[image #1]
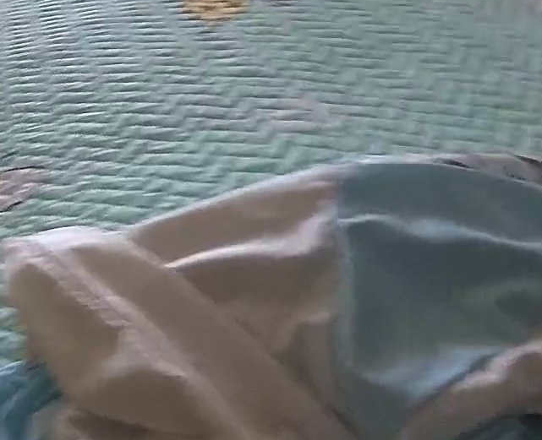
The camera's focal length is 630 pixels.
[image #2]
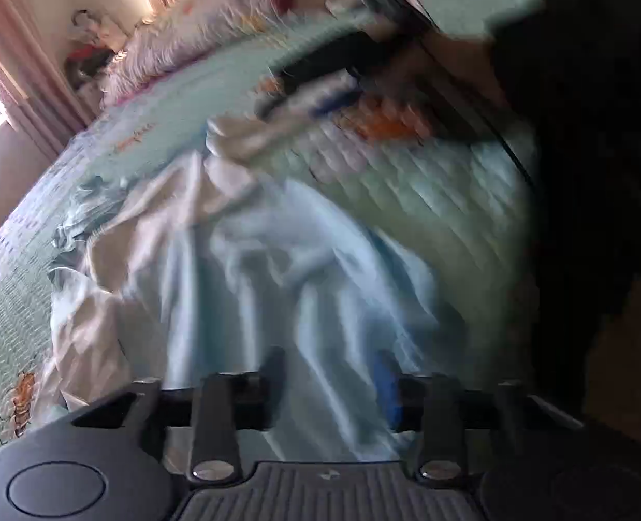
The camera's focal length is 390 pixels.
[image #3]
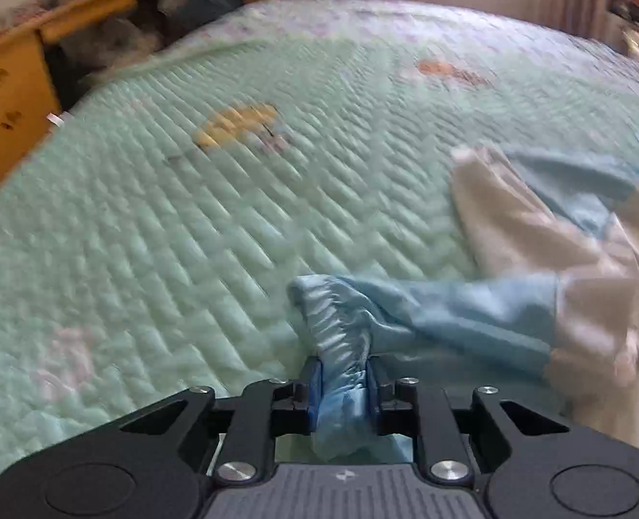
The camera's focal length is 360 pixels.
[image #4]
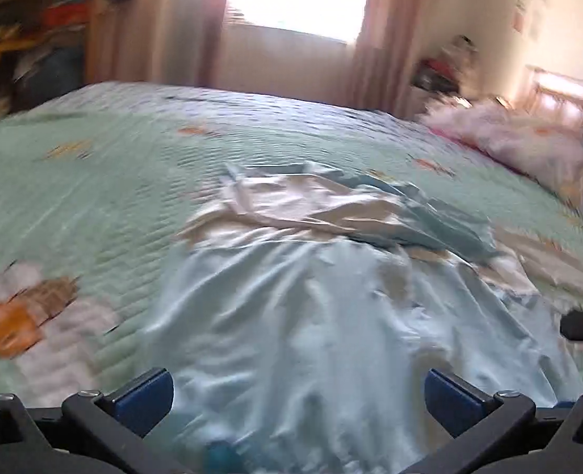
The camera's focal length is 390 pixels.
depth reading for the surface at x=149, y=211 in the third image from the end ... 40.8 cm
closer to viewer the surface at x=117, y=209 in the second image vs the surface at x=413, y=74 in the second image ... the surface at x=413, y=74 in the second image
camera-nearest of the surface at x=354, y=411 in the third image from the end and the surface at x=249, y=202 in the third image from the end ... the surface at x=354, y=411 in the third image from the end
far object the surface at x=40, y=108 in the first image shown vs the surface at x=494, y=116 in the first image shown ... the surface at x=40, y=108 in the first image shown
